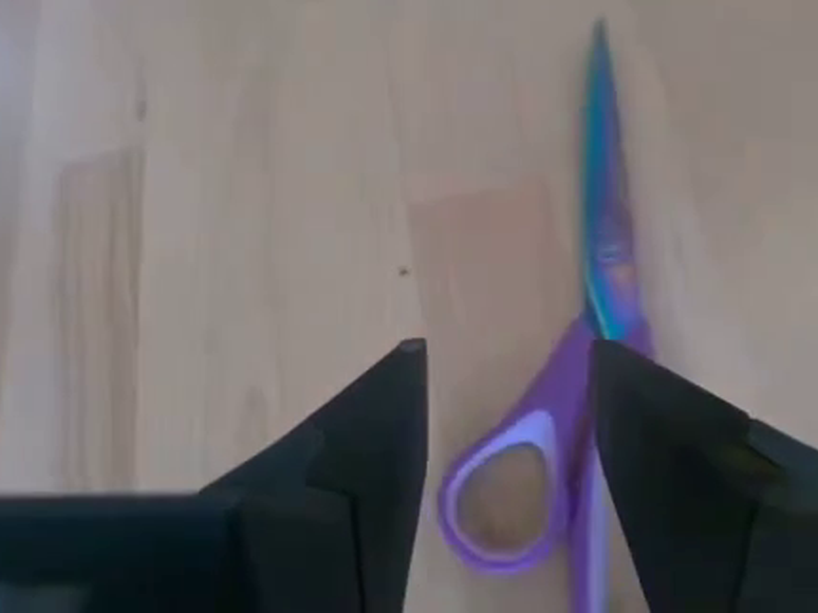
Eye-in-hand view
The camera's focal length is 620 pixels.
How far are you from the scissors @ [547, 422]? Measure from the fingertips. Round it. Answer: approximately 7 cm
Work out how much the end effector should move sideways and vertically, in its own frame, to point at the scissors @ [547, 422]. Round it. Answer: right: 2 cm; down: 5 cm
